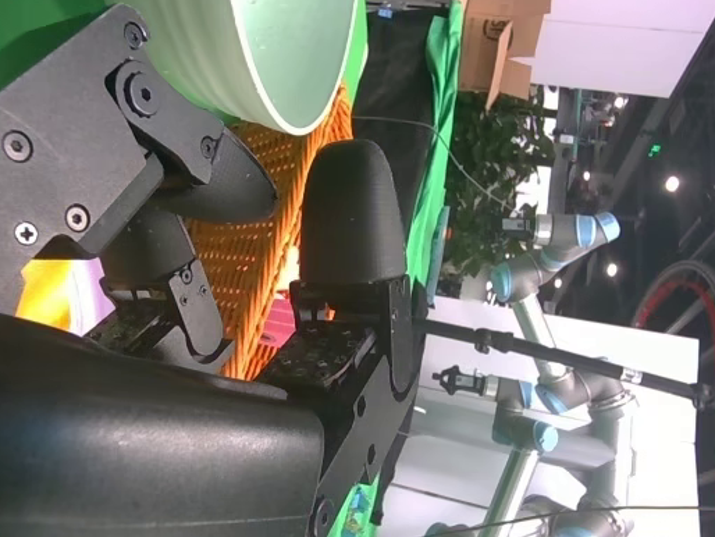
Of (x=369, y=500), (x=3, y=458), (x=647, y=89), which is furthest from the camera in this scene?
(x=647, y=89)

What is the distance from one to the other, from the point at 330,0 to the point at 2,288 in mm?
330

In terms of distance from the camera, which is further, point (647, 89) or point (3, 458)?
point (647, 89)

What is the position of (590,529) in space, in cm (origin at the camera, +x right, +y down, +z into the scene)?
(64.4, 72.2, 148.9)

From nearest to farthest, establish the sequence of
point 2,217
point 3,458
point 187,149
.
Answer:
1. point 3,458
2. point 2,217
3. point 187,149

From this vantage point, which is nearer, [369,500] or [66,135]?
[66,135]

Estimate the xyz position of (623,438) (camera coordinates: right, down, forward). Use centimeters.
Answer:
(79.4, 51.0, 162.6)

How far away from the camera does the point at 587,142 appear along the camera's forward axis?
5.209 m

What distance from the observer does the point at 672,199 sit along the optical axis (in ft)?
16.724

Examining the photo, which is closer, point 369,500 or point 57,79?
point 57,79

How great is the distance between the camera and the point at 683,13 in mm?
2352

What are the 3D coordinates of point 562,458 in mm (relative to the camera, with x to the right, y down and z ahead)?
(616, 572, 1629)

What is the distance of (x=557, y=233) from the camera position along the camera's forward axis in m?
1.264

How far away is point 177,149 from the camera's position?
116 mm

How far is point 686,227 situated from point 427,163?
4.536m

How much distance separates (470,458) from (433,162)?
116.2cm

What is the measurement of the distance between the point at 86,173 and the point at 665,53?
9.704ft

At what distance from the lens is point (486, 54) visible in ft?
7.272

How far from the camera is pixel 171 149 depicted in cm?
11.4

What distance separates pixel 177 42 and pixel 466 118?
4.184 meters

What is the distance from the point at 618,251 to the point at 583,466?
4.138 metres

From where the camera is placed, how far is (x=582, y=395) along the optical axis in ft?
5.488

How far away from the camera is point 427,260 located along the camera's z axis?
1622 mm
